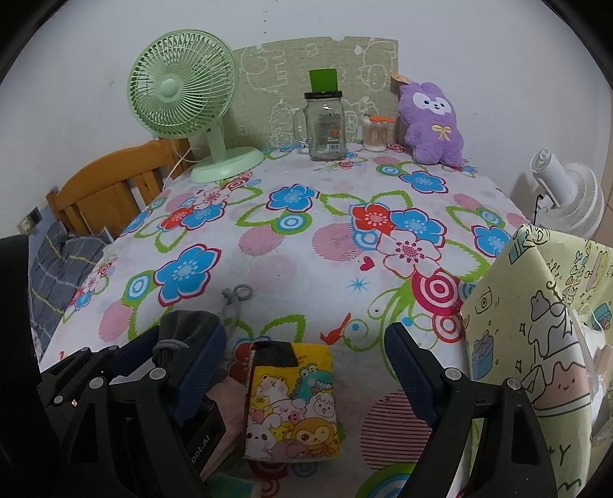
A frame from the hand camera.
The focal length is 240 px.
How far from the camera would you say pixel (187, 363) is?
(A) 2.7 cm
(B) 13.0 cm
(C) 7.7 cm
(D) 4.5 cm
Answer:
C
How far are pixel (349, 160) and pixel (110, 276) from each other?
(A) 46.8 cm
(B) 124.7 cm
(C) 76.4 cm
Answer:
A
I need to know which of pixel (110, 276) and pixel (251, 313) is farther from the camera.
(A) pixel (110, 276)
(B) pixel (251, 313)
Answer:
A
For my depth test, please say which of pixel (276, 230) and pixel (447, 254) is the farther object.
(A) pixel (276, 230)
(B) pixel (447, 254)
Answer:
A
Of pixel (349, 160) and pixel (296, 230), which sits deeper in the scene?
(A) pixel (349, 160)
(B) pixel (296, 230)
Answer:
A
